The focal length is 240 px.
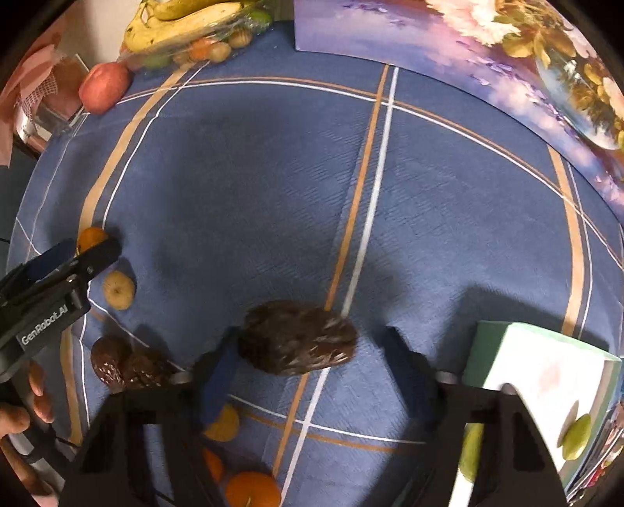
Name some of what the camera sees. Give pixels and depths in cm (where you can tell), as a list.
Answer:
- dark wrinkled fruit [298, 337]: 10.4 cm
- white tray [546, 374]

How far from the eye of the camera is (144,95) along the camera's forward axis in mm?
173

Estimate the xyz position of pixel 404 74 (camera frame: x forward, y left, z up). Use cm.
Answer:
(15.3, -8.6, 17.7)

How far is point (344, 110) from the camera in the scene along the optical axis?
0.476 ft

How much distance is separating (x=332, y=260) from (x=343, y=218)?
0.025 metres

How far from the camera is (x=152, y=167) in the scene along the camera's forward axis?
148 mm

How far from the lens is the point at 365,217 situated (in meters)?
0.132

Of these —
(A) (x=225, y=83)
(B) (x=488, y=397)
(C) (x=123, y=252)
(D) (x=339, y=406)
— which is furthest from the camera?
(A) (x=225, y=83)

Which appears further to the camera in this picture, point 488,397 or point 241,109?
point 241,109

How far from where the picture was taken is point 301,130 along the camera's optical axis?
0.471ft

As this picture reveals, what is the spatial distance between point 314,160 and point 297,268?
6.8 cm

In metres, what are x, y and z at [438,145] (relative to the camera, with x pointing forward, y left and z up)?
(0.137, -0.091, 0.087)

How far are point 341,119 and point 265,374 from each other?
0.172 metres

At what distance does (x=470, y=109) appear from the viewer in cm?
14.4

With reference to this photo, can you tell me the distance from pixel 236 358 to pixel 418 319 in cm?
9.9

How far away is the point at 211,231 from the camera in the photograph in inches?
5.38

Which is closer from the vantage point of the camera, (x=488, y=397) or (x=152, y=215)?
(x=488, y=397)

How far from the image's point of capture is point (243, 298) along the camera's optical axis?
0.131 meters
